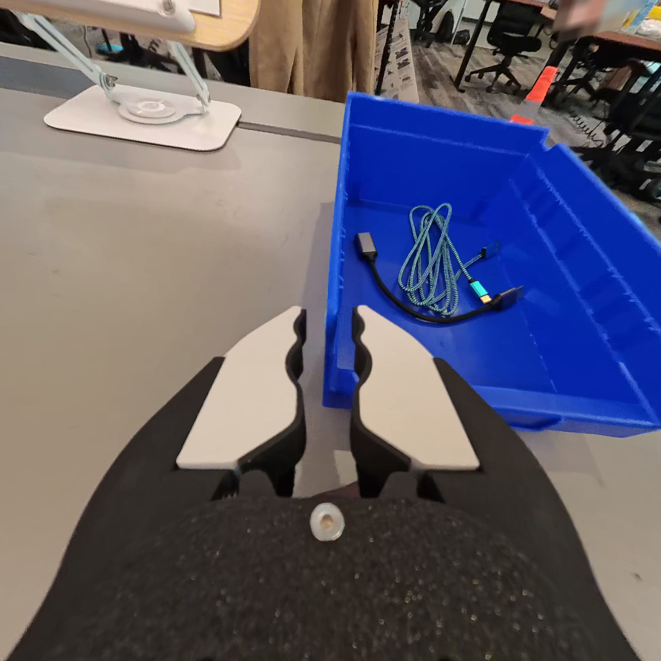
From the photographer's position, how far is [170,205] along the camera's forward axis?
0.30 metres

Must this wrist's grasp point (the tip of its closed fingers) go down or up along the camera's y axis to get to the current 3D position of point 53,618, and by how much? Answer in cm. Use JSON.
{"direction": "down", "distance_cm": 5.3}

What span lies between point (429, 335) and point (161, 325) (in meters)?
0.22

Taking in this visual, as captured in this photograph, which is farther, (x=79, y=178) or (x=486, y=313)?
(x=79, y=178)

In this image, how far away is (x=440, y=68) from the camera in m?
3.77

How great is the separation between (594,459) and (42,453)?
1.185 feet

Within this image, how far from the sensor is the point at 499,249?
1.038 feet

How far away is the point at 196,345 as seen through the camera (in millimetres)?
212

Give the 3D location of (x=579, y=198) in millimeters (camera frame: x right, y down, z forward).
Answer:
(213, -113, 237)

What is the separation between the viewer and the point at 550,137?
273.4 cm

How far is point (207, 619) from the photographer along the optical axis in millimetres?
39

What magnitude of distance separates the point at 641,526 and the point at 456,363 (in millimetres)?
148

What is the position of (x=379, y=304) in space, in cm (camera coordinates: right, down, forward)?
(4.6, -2.4, 25.7)

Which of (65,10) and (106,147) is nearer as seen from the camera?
(65,10)

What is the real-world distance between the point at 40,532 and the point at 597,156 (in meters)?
3.38

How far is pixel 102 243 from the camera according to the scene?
0.843 ft

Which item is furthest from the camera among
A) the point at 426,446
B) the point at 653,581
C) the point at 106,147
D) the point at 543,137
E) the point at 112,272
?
the point at 106,147

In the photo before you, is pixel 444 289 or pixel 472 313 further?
pixel 444 289

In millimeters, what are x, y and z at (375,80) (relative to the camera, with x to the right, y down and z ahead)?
(290, -1618, 1791)

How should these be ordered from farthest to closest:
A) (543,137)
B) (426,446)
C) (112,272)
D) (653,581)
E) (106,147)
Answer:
(106,147), (543,137), (112,272), (653,581), (426,446)

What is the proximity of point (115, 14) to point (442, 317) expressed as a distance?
409 millimetres

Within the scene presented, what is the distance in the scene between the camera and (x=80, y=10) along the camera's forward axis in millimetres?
255

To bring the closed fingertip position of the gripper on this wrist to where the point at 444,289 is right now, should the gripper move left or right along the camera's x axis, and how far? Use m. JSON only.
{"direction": "right", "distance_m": 0.115}

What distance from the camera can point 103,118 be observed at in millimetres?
378

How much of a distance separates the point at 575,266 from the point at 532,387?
0.350ft

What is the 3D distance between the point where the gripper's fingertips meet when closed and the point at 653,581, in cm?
24.8

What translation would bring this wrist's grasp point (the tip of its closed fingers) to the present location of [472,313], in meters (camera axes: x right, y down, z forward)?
(0.130, -0.006, 0.110)
